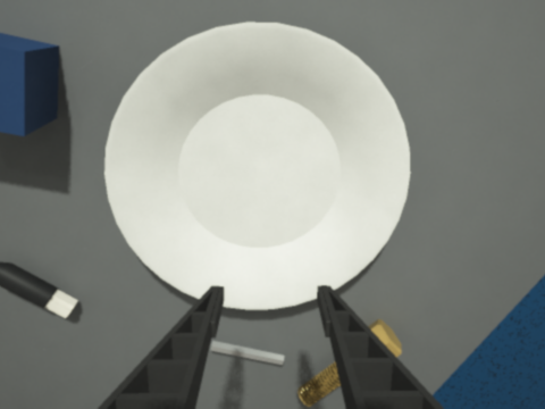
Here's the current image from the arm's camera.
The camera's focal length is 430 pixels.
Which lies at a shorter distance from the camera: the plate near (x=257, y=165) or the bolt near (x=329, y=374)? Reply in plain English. Weighing the plate near (x=257, y=165) against the bolt near (x=329, y=374) for camera distance, the nearer is the plate.
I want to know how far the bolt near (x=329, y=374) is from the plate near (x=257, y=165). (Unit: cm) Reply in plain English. The distance of the bolt near (x=329, y=374) from the plate near (x=257, y=165) is about 16 centimetres.
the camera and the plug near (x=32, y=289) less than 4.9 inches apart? No
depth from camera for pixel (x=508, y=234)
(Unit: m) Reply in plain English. The depth of pixel (x=508, y=234) is 0.29 metres.
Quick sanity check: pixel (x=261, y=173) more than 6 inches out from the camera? Yes
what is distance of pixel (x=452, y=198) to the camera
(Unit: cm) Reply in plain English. In camera coordinates, pixel (x=452, y=198) has a depth of 28 centimetres.
